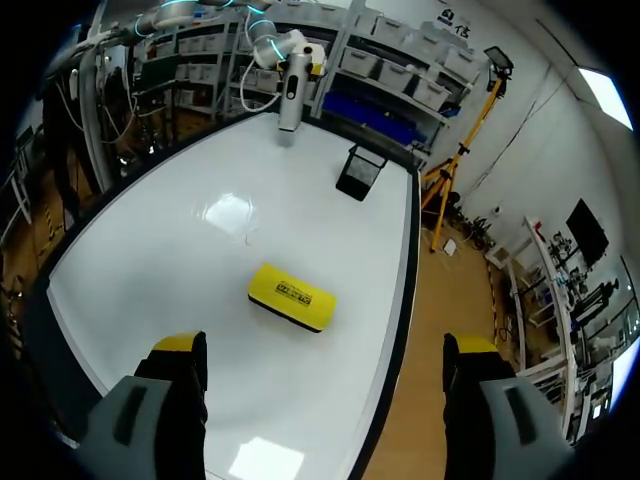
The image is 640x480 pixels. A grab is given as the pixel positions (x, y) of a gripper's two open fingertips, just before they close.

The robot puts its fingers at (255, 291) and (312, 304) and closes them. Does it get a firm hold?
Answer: No

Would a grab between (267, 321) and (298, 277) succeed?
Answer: Yes

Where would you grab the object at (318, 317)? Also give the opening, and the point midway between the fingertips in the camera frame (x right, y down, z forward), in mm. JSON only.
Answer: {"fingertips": [[265, 323], [296, 273]], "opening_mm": 87, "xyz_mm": [-57, 69, 269]}

